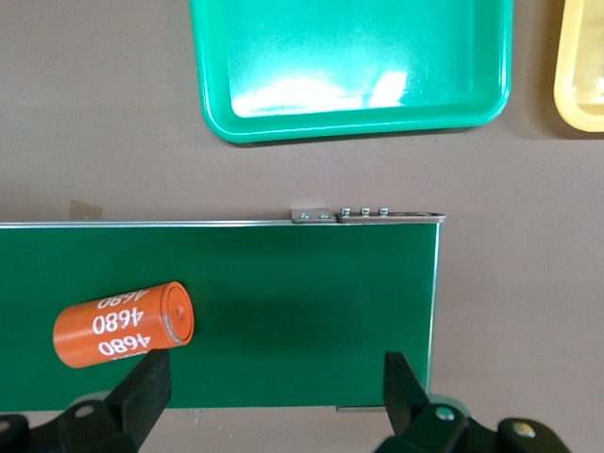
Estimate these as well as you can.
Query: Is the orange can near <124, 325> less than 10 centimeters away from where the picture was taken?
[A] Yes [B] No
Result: B
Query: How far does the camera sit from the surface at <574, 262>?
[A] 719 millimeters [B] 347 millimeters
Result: B
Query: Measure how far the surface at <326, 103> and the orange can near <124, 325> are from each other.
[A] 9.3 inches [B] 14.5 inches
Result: A
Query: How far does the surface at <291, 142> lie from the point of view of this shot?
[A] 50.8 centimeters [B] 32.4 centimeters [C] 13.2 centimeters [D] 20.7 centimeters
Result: B
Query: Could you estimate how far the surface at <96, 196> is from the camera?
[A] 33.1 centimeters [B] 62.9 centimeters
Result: A
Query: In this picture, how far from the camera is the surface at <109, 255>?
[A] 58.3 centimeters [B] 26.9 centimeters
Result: B
